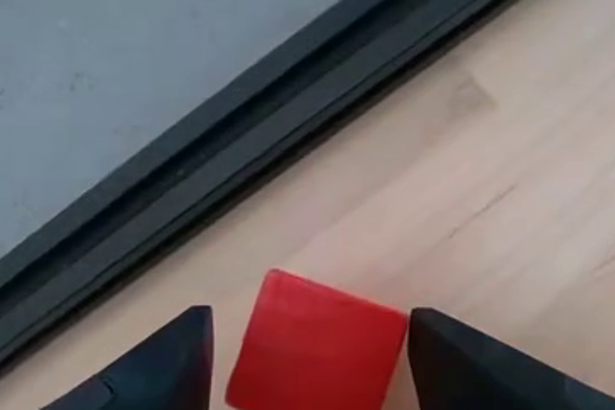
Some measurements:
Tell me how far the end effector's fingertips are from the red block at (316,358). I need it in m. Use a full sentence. Distance from the claw tips to the red block at (316,358) is estimated at 0.006 metres.
